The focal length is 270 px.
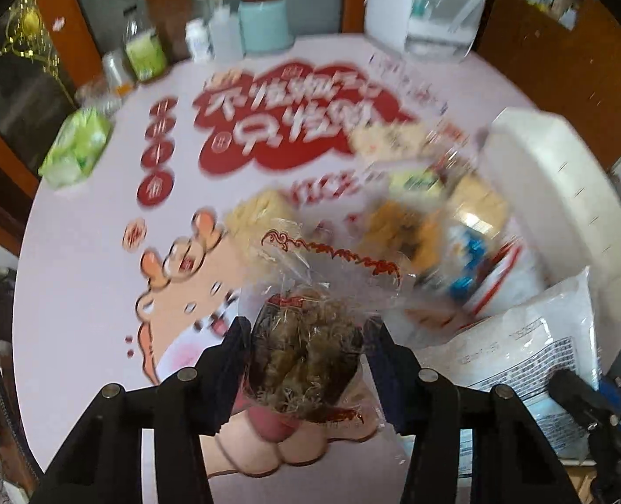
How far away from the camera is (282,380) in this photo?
8.7 centimetres

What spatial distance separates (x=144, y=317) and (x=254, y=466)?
180mm

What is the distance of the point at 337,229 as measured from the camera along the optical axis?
10.90 inches

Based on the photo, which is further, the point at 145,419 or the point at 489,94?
the point at 489,94

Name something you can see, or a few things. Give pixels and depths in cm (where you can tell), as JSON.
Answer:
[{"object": "pink printed tablecloth", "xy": [86, 265], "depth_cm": 25.0}, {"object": "white appliance", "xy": [428, 2]}, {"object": "green tissue pack", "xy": [77, 147]}, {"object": "white plastic bin", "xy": [560, 186]}, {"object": "teal canister", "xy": [263, 24]}, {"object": "clear-wrapped dark snack cake", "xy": [305, 353]}]

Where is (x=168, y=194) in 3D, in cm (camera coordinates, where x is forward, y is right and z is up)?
(29.2, -17.3, 7.1)

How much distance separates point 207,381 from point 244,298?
174 millimetres

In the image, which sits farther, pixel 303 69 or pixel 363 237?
pixel 303 69

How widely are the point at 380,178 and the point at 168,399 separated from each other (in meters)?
0.307

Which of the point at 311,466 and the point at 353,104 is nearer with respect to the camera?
the point at 311,466

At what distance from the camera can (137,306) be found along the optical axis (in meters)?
0.235

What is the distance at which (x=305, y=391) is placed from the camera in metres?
0.085

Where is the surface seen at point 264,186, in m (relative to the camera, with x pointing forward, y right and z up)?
(0.298, -0.052, 0.075)

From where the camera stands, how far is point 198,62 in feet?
1.439

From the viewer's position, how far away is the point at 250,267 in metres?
0.249

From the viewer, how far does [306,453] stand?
186 mm

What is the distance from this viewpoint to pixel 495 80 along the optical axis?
491 millimetres

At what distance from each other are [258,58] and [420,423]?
0.605 meters
